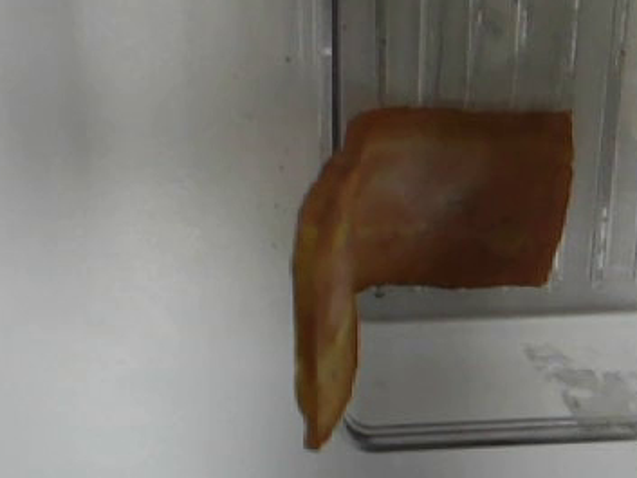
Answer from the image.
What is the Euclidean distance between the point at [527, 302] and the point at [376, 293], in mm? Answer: 38 millimeters
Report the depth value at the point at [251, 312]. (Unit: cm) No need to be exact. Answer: 22 centimeters
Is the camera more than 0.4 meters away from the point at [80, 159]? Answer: no
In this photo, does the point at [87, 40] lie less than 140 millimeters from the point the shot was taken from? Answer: no
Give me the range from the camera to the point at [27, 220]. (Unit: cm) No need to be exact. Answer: 21 centimeters
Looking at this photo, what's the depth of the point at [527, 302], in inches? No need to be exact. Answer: 9 inches
